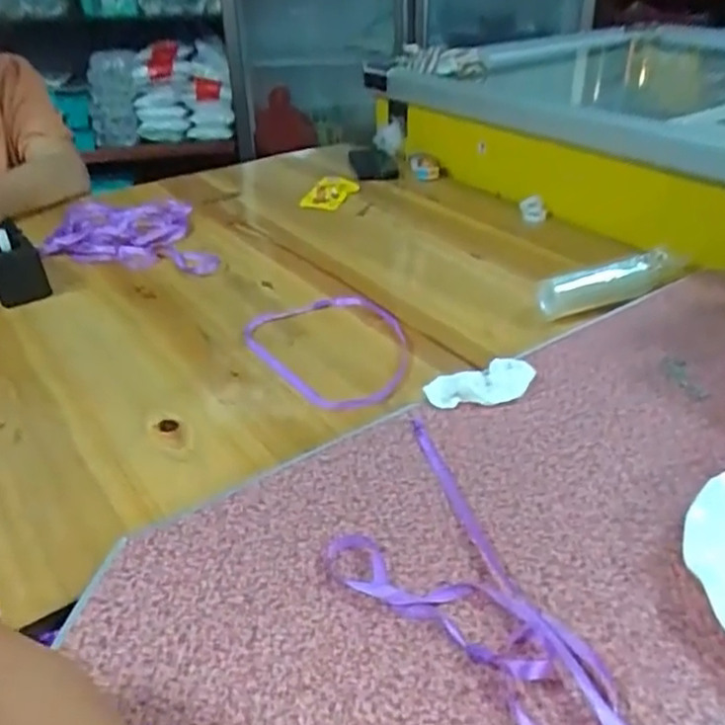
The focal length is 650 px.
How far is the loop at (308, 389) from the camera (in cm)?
73.1
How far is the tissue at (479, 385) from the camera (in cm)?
59.8
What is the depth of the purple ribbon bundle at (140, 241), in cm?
102.4
